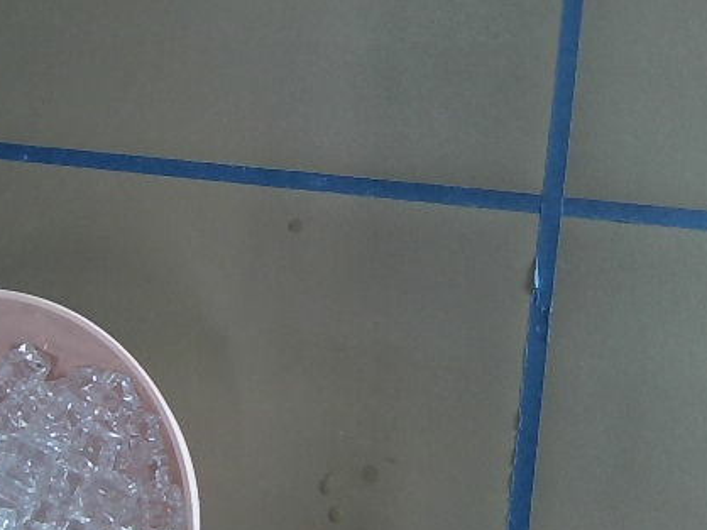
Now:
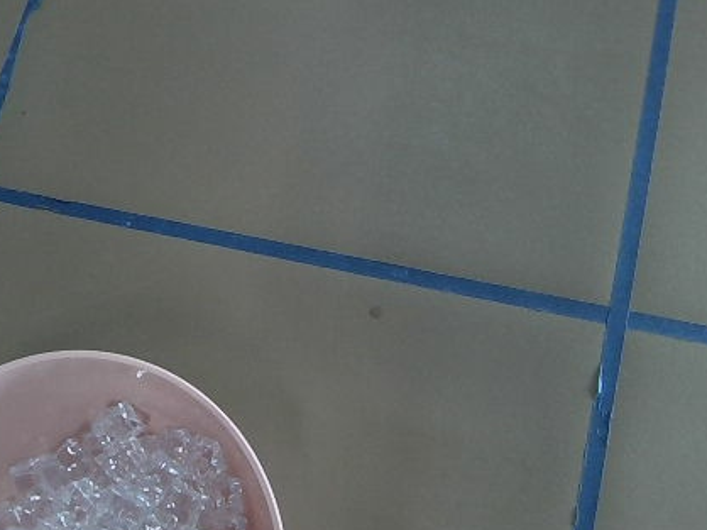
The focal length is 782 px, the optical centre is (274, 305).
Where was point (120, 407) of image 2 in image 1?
[23, 349]
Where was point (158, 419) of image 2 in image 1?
[65, 359]
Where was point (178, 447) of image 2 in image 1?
[86, 387]
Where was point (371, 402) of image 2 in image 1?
[296, 321]
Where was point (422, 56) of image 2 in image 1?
out of view
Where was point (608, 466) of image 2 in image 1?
[550, 364]
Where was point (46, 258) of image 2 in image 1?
out of view
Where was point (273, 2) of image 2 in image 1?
out of view
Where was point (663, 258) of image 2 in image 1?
[597, 137]
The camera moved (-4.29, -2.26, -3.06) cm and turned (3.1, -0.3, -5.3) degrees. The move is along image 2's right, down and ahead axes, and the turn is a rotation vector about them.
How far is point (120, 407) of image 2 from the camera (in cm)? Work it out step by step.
Match in image 1: (23, 349)
Lens distortion: small
With the camera's turn undone = (23, 349) rotated by (-3.1, 0.3, 5.3) degrees = (22, 368)
Disparity in x = 22 - 120 = -98 px
Pixels from centre = 22 - 274 = -252 px
Depth = (focal length * move right - pixels from centre * move ahead) / disparity = (782 * (-4.29) - (-252) * (-3.06)) / (-98) = (-3354.78 - 771.12) / (-98) = -4125.9 / (-98) = 42.1 cm
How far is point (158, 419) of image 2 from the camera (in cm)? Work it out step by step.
Match in image 1: (65, 359)
Lens distortion: small
With the camera's turn undone = (65, 359) rotated by (-3.1, 0.3, 5.3) degrees = (62, 382)
Disparity in x = 62 - 158 = -96 px
Pixels from centre = 62 - 274 = -212 px
Depth = (focal length * move right - pixels from centre * move ahead) / disparity = (782 * (-4.29) - (-212) * (-3.06)) / (-96) = (-3354.78 - 648.72) / (-96) = -4003.5 / (-96) = 41.7 cm
